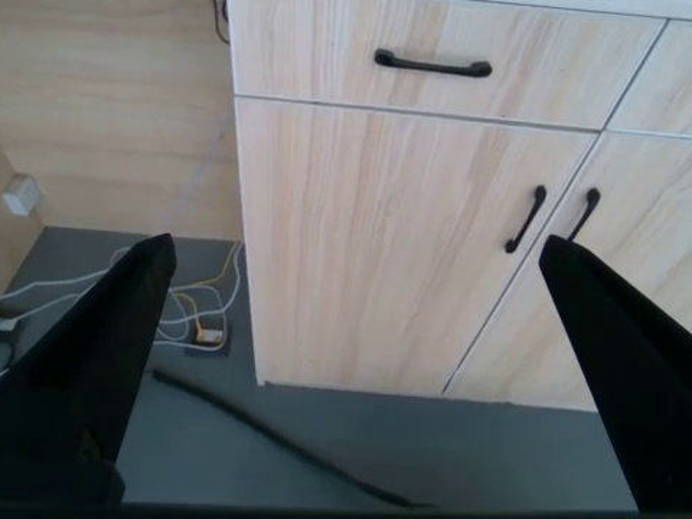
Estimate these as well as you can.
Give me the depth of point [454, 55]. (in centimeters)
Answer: 51.1
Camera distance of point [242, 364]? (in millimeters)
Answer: 1219
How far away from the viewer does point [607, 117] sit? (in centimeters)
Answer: 56.9
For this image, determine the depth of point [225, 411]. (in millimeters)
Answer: 1141
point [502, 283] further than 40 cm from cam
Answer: Yes
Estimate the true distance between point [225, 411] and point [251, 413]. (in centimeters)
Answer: 6.3
